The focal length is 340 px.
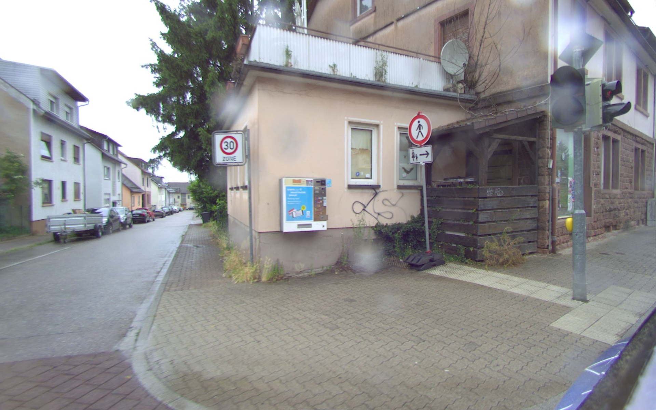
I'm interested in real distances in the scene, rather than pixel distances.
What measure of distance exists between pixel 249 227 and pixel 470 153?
5915 millimetres

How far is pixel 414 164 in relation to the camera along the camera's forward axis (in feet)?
27.7

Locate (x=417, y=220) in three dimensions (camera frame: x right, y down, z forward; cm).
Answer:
(223, 46, 809)

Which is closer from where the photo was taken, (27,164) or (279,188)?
(279,188)

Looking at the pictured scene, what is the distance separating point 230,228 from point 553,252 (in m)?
9.53

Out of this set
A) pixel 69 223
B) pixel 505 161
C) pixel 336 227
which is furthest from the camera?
pixel 69 223

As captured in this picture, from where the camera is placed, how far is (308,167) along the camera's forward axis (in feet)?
23.2

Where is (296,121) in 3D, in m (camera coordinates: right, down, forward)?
(-0.56, -1.57, 6.91)

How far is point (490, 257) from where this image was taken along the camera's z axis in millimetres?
6796

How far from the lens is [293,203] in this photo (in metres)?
6.58

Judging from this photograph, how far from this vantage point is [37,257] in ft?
33.7

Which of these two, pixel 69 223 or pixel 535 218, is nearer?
pixel 535 218

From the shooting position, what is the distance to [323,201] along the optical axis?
683 centimetres

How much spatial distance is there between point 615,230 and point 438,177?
22.7 ft

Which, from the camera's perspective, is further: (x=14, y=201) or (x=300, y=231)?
(x=14, y=201)

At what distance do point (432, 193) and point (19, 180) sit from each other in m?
21.7

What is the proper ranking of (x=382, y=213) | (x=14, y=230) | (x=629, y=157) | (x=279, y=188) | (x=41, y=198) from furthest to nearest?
(x=41, y=198) → (x=14, y=230) → (x=629, y=157) → (x=382, y=213) → (x=279, y=188)

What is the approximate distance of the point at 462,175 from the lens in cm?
771

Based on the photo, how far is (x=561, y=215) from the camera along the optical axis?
28.1 feet

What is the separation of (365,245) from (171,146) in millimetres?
9413

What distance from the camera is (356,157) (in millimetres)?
7692

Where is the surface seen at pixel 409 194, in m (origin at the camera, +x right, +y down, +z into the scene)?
(2.06, -0.16, 8.17)

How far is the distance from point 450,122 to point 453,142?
2.12 m
